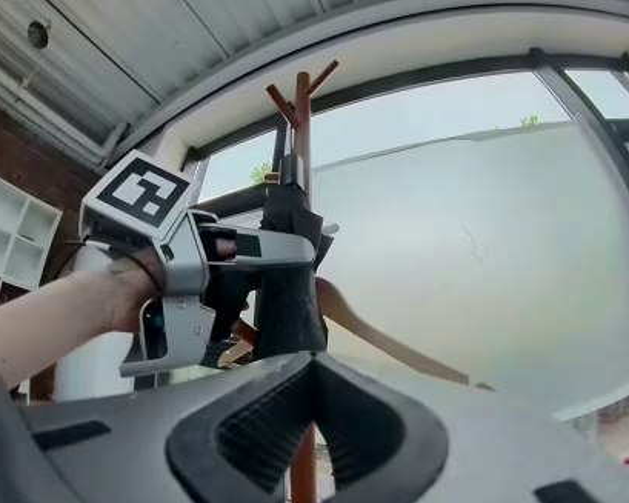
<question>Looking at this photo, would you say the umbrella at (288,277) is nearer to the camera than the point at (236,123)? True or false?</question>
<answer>true</answer>
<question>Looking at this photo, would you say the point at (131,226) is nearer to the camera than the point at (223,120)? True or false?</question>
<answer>true</answer>
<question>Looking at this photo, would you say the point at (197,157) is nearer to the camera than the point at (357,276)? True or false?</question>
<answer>false</answer>
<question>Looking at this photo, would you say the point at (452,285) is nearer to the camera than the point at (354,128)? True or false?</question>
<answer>true</answer>
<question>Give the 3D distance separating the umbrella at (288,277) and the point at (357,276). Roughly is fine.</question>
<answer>29 inches</answer>
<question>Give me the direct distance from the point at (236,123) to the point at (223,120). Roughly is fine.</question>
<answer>4 inches</answer>
